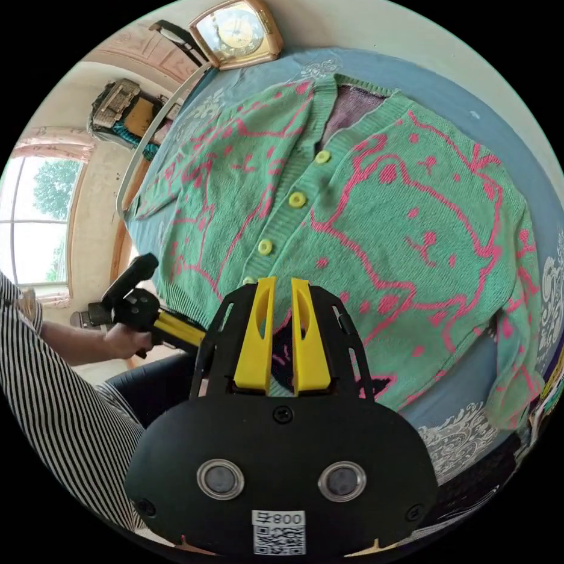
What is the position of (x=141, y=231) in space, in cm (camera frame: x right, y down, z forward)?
(-48.9, -17.9, 45.8)

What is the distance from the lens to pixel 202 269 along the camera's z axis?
282 mm

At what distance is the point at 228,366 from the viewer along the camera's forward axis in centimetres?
6.3

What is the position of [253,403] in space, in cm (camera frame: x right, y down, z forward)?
(-1.0, 3.9, 4.6)

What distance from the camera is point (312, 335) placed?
7.8 cm

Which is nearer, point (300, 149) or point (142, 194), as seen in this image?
point (300, 149)

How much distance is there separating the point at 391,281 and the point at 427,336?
73 millimetres

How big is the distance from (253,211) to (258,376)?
0.23 meters

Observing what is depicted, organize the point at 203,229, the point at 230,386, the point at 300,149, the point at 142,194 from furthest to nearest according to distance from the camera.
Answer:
1. the point at 142,194
2. the point at 203,229
3. the point at 300,149
4. the point at 230,386

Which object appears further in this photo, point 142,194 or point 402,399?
point 142,194

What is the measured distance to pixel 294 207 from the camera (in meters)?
0.21

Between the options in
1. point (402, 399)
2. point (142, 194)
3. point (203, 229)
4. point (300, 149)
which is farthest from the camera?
point (142, 194)

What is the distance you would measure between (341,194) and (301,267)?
0.335 ft

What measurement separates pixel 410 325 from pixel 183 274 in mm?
382

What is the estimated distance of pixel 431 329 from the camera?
13.3 centimetres

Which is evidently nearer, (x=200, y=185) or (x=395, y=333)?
(x=395, y=333)

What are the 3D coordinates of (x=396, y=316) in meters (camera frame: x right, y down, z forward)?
(0.119, 0.035, 0.149)

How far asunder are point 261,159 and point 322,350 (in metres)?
0.28

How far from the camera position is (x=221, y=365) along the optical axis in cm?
6.3

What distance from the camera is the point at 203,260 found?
27.9cm

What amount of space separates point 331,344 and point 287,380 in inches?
6.37

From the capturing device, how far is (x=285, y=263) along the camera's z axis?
211 mm

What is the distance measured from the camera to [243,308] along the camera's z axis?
0.300ft
